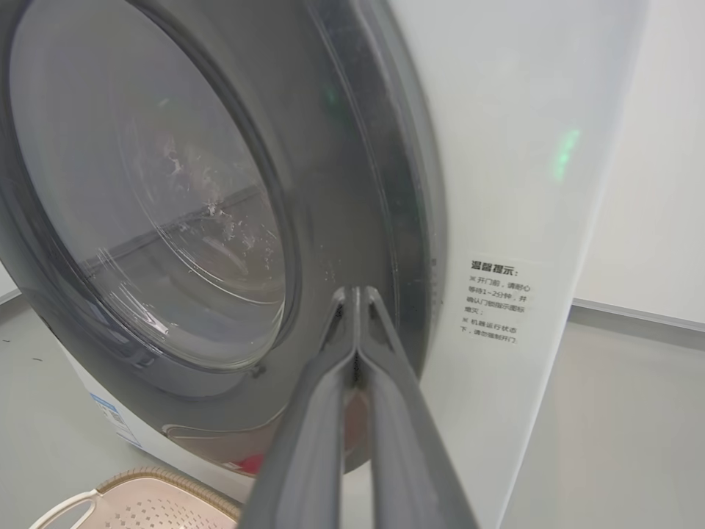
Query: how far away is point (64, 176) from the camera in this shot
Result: 314 millimeters.
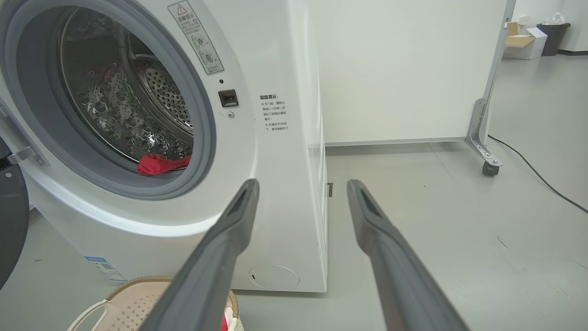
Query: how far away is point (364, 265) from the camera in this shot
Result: 570 millimeters.
